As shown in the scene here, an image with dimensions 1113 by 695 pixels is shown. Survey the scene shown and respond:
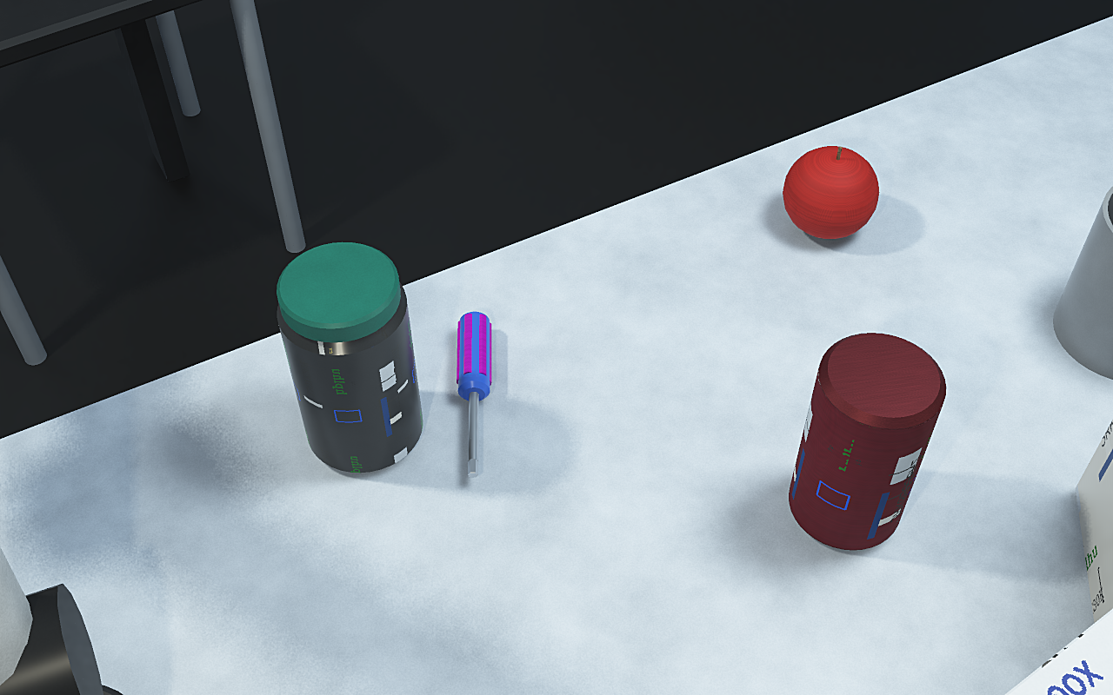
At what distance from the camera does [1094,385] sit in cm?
79.5

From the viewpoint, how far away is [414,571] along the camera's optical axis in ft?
2.309

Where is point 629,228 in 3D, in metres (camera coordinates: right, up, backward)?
(0.053, 0.087, -0.895)

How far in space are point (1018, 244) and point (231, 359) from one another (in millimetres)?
557

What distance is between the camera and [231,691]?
2.148 feet

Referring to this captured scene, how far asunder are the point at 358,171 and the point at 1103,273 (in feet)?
4.296

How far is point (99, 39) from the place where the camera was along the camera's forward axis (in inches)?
83.17

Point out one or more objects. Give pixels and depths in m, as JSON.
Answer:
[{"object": "can", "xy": [864, 439], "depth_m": 0.633}]

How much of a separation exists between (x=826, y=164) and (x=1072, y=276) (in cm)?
17.7

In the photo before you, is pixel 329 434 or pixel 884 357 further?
pixel 329 434

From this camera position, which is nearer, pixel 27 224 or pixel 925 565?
pixel 925 565

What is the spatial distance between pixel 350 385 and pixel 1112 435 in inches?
16.78

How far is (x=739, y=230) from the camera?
2.929ft

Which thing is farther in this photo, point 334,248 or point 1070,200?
point 1070,200

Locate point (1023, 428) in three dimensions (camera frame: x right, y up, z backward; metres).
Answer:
(0.293, -0.051, -0.771)

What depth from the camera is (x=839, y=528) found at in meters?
0.694

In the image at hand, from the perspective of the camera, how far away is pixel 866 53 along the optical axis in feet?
6.829

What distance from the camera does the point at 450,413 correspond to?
780 millimetres
